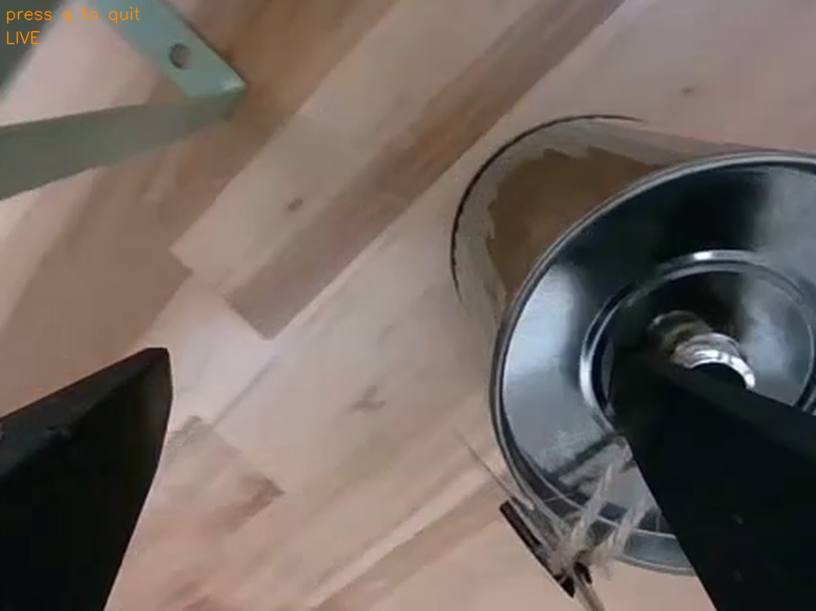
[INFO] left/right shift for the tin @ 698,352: 47 millimetres right
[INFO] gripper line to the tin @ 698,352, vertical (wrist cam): 12 millimetres up
